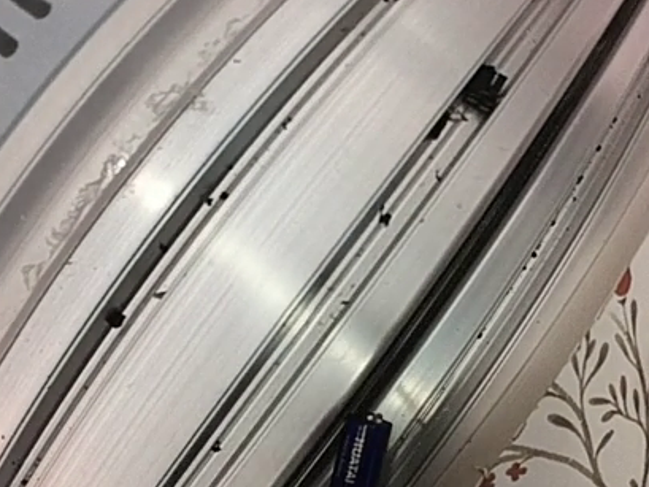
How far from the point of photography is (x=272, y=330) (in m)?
0.101

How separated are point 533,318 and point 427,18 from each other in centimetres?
7.0

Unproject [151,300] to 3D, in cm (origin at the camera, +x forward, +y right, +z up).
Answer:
(9.9, -3.3, -1.1)

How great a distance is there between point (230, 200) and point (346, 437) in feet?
0.177

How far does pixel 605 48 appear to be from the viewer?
0.128 metres

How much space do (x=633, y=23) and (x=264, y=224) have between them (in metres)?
0.121

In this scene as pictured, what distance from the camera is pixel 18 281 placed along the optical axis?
0.096 m

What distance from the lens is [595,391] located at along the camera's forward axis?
0.343ft

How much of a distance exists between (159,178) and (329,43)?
0.044 m

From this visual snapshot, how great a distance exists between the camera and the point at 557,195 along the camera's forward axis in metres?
0.121

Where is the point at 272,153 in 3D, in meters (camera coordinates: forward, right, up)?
(0.104, -0.010, 0.018)

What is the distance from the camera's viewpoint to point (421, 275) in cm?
10.4

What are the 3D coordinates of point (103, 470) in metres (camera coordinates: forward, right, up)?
(0.095, -0.044, -0.044)

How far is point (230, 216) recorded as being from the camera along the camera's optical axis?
0.102m

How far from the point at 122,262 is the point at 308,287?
0.036 m

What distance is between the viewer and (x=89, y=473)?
0.309ft

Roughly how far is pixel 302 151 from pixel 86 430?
2.74 inches

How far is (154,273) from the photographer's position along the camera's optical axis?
0.100 m
